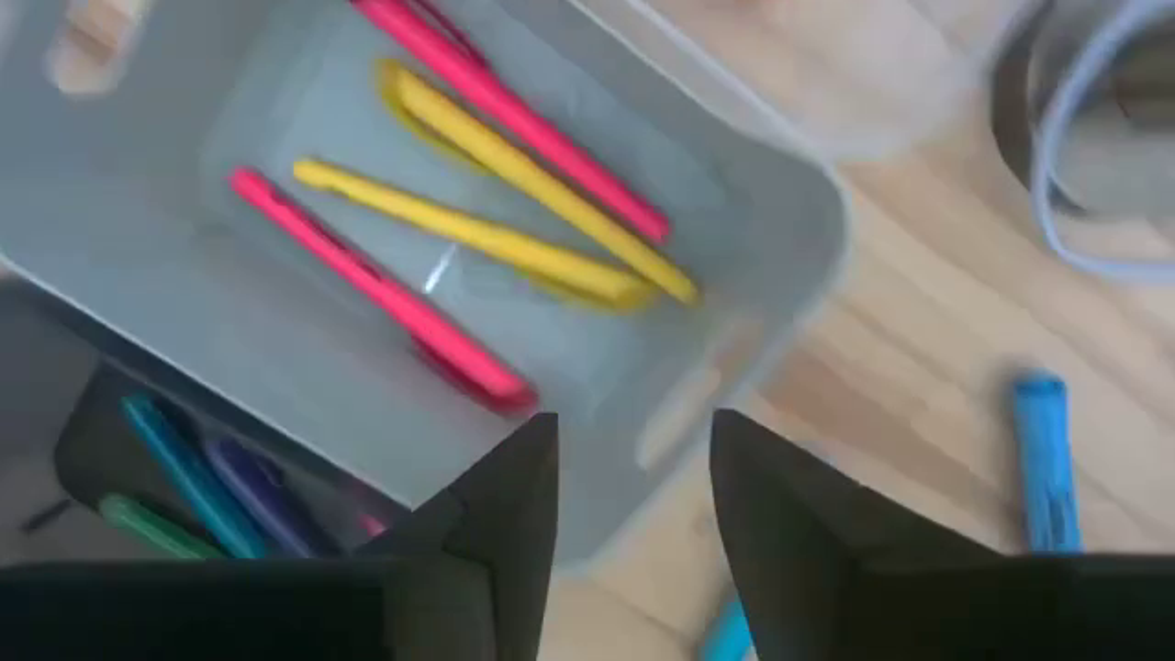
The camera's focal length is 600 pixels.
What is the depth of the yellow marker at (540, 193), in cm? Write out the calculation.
Actual size ≈ 13.9 cm
Opposite edges: (378, 76), (690, 302)
Apparent size = √((690 - 378)² + (302 - 76)²) = 385 px
Distance from the camera = focal length × actual size / apparent size = 600 × 13.9 / 385 = 21.7 cm
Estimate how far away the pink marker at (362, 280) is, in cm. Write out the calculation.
Actual size ≈ 13.8 cm
Opposite edges: (231, 175), (522, 408)
Apparent size = √((522 - 231)² + (408 - 175)²) = 373 px
Distance from the camera = focal length × actual size / apparent size = 600 × 13.8 / 373 = 22.2 cm
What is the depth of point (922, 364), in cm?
24.2
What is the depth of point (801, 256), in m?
0.163
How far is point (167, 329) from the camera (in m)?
0.168
